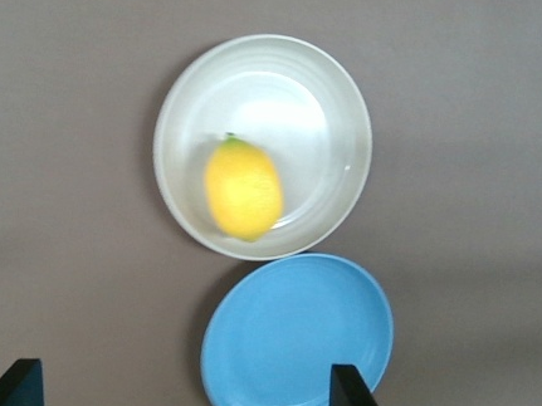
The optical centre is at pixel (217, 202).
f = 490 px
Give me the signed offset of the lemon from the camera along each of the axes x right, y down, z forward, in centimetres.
[2.0, -1.2, 39.0]

